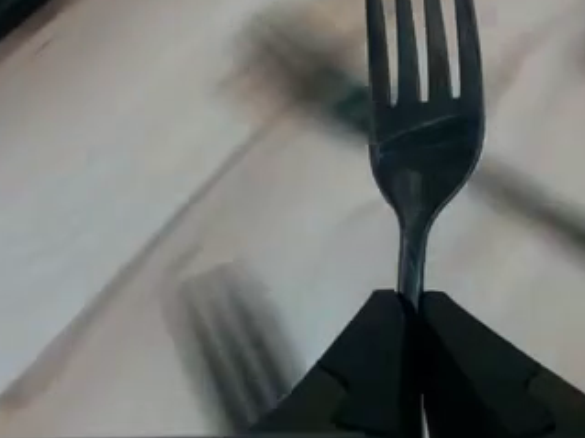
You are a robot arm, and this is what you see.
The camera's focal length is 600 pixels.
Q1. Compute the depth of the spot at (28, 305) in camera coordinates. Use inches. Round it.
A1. 7 in

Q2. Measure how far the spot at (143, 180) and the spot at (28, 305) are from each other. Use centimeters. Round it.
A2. 5 cm

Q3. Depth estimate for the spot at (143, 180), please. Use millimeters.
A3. 195 mm

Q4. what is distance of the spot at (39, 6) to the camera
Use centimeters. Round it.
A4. 22 cm

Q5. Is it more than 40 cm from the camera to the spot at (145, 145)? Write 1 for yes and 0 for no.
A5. 0

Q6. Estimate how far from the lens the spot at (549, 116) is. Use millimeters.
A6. 185 mm

